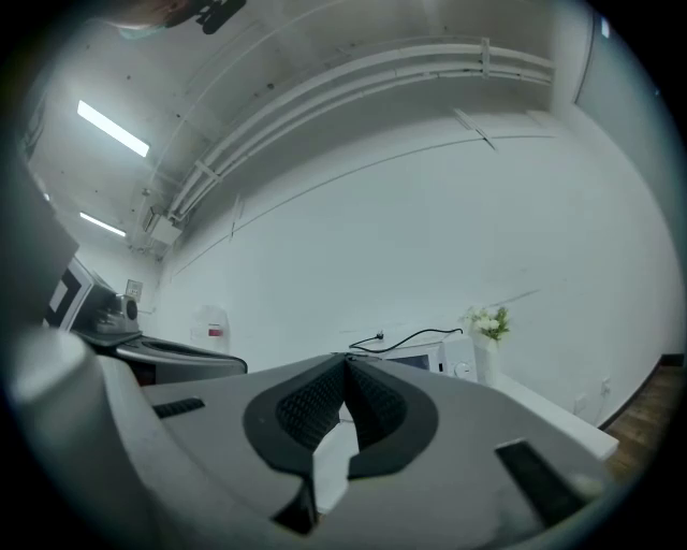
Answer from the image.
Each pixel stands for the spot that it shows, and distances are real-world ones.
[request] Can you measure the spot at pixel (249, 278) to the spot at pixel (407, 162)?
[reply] about 5.5 feet
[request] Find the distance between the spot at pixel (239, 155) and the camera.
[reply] about 4.9 feet
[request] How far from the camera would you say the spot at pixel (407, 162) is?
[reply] about 3.5 feet
